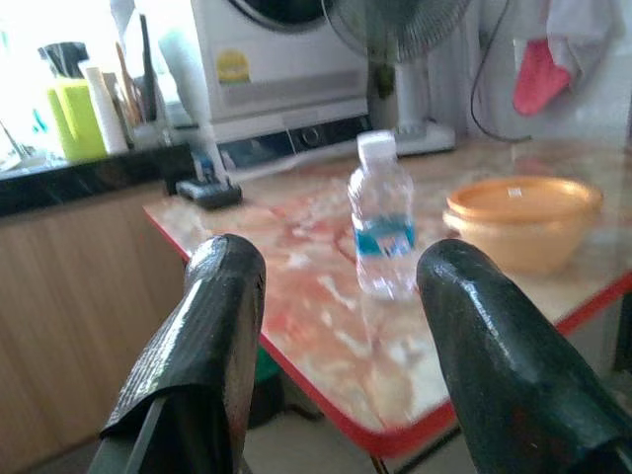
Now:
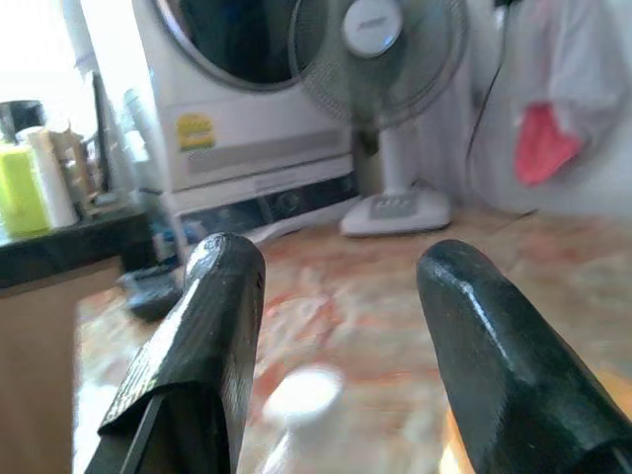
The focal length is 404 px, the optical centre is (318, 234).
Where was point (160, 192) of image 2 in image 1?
[200, 124]
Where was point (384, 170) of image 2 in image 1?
[399, 103]
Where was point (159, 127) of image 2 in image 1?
[201, 64]
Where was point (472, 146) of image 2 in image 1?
[477, 83]
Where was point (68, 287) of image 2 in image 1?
[124, 204]
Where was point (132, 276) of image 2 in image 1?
[188, 182]
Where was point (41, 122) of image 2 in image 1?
[89, 61]
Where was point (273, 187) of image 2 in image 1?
[297, 122]
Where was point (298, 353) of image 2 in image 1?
[337, 215]
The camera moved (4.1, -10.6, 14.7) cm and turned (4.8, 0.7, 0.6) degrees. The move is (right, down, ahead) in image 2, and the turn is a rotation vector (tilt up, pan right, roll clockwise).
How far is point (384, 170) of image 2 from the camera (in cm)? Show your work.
Match in image 1: (399, 103)
Lens distortion: small
Without the rotation = (399, 103) rotated by (-4.8, -0.7, -0.6) degrees = (391, 139)
Disparity in y = 139 - 170 = -31 px
Pixels from centre = 139 - 234 = -95 px
Depth = (focal length * move down - pixels from centre * move ahead) / disparity = (404 * (-10.6) - (-95) * 14.7) / (-31) = (-4282.4 - (-1396.5)) / (-31) = -2885.9 / (-31) = 93.1 cm
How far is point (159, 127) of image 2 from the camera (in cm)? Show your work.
Match in image 1: (201, 64)
Lens distortion: small
Without the rotation = (201, 64) rotated by (-4.8, -0.7, -0.6) degrees = (198, 103)
Disparity in x = 198 - 159 = 39 px
Pixels from centre = 198 - 318 = -120 px
Depth = (focal length * move right - pixels from centre * move ahead) / disparity = (404 * 4.1 - (-120) * 14.7) / 39 = (1656.4 - (-1764)) / 39 = 3420.4 / 39 = 87.7 cm
